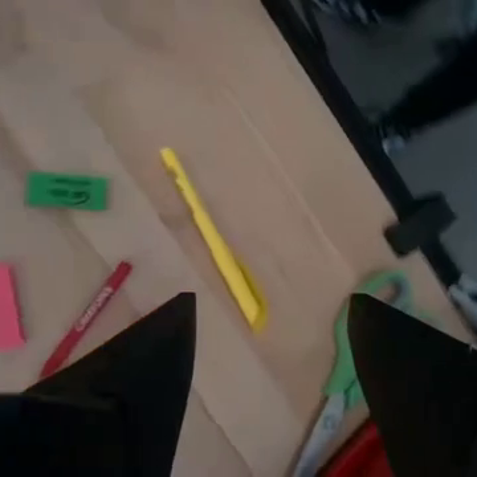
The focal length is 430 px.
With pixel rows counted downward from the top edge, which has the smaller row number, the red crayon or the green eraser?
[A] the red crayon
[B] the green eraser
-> [B]
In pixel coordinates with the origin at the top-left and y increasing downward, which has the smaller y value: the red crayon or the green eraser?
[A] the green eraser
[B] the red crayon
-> [A]
